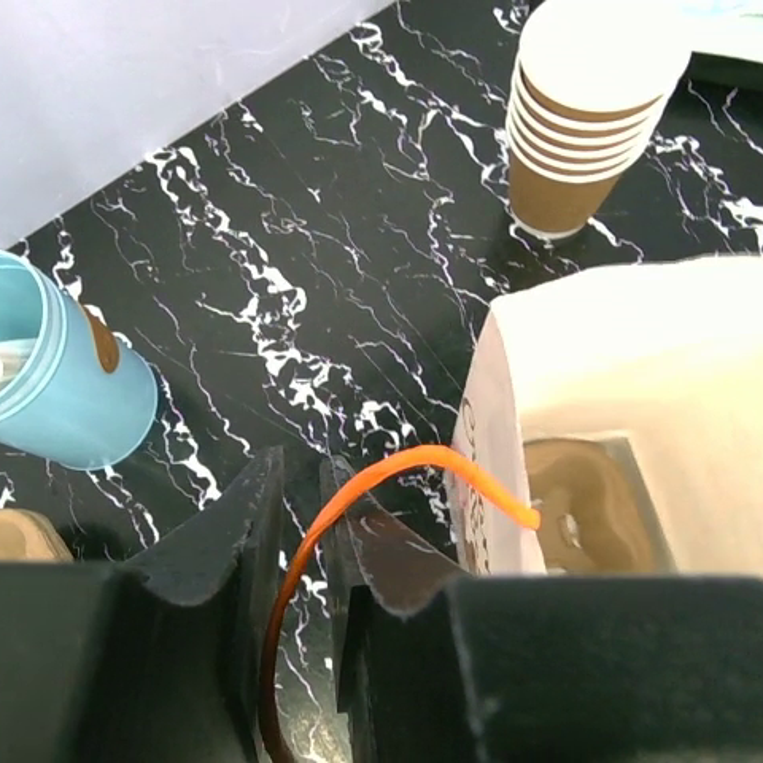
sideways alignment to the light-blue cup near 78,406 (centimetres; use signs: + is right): -14.5
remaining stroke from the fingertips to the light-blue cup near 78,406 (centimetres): 16.2
